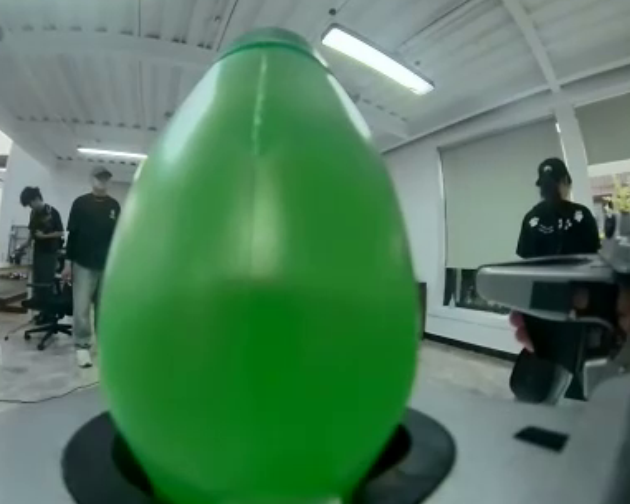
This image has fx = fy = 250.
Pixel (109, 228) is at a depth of 1600 mm.
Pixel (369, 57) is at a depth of 1629 mm.
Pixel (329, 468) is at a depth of 121 mm.
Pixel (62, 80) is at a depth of 1450 mm.
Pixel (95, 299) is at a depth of 1563 mm.
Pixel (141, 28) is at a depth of 1284 mm.
